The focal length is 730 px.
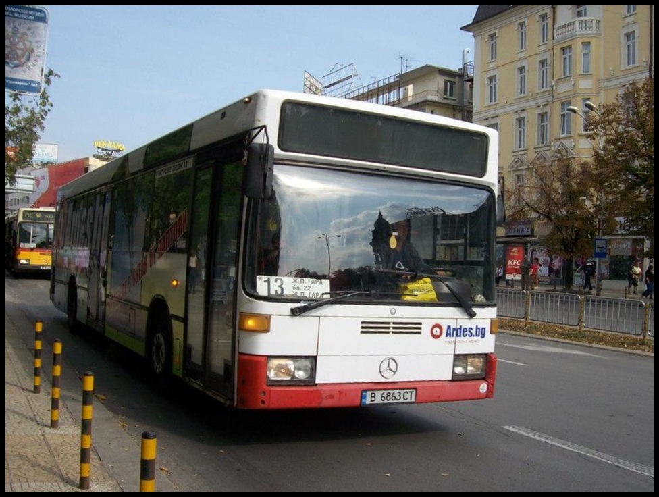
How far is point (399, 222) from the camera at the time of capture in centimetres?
682

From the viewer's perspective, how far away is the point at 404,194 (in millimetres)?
6926

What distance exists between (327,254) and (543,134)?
154 ft

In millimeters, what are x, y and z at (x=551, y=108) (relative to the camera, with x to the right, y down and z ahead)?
(14985, -9465, 49594)

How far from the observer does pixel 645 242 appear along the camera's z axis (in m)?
39.4

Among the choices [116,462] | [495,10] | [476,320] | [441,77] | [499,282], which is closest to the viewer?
[116,462]

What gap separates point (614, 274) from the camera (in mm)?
42781

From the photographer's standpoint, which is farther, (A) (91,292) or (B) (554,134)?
(B) (554,134)

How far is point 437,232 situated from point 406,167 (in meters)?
0.68

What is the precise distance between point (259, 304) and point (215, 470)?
4.61ft

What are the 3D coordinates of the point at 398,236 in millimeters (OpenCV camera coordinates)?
(635, -109, 6797)

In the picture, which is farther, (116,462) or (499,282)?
(499,282)

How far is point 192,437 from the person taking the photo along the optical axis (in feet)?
23.3

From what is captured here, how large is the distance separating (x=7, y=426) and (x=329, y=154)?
3.88 metres

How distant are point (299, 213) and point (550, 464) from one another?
10.4 feet

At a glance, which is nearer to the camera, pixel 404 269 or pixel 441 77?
pixel 404 269

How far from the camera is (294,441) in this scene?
702cm

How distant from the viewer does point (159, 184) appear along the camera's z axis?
9.32 metres

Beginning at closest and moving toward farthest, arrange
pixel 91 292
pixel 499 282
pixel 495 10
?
1. pixel 91 292
2. pixel 499 282
3. pixel 495 10

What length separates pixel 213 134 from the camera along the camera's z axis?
758cm

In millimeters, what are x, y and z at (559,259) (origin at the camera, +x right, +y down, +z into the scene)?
(14603, 708, 46625)

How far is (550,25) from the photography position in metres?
50.3

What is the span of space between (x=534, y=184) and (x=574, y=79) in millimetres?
11489
